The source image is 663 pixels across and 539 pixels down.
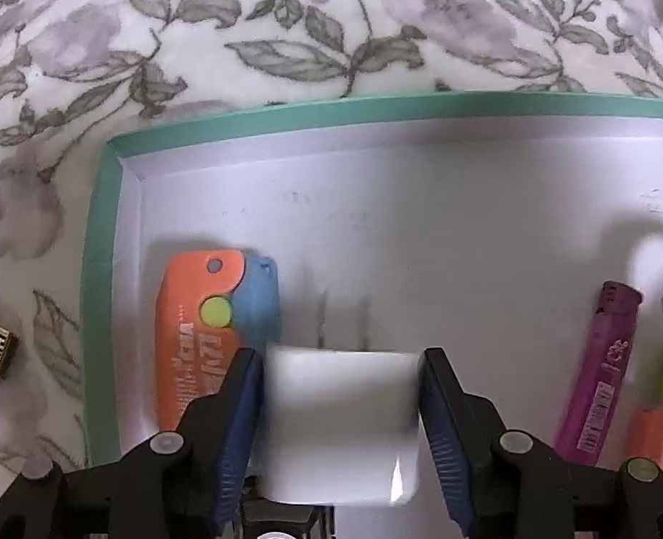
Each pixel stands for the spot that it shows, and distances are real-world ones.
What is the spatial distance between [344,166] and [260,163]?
3.4 cm

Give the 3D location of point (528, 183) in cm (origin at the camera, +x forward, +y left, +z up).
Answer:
(17.3, -8.4, 3.6)

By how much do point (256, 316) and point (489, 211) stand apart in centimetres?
9.9

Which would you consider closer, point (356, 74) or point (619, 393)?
point (619, 393)

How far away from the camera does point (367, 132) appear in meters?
0.166

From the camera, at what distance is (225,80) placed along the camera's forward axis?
0.189 metres

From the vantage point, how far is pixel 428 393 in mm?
98

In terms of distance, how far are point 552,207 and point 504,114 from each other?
4.4 centimetres

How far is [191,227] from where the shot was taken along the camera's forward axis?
166 mm

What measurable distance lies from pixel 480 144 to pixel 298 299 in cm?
10.1

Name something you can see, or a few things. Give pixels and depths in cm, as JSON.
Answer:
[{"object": "teal-rimmed white tray", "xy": [410, 106], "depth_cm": 15.5}, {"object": "magenta tube", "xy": [601, 372], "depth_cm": 14.0}, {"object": "white charger plug", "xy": [338, 437], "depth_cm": 9.7}]

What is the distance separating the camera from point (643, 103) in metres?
0.158

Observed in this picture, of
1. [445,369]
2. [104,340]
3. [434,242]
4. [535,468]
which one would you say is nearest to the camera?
[535,468]

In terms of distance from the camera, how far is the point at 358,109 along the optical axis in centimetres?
15.4

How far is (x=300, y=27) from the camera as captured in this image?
19.8 cm

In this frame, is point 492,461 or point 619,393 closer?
point 492,461

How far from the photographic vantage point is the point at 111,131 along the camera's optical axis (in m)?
0.179

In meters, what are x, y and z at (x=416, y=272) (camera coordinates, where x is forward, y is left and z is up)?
(0.162, -0.031, -0.001)
